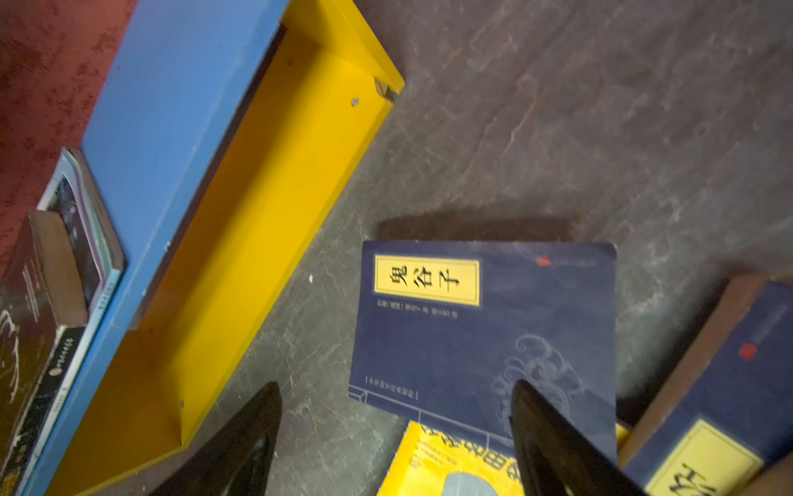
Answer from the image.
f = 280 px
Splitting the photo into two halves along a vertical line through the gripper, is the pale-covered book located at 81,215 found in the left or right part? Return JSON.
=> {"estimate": "left"}
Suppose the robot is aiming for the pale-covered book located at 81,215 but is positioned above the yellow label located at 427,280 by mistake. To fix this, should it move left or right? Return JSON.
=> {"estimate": "left"}
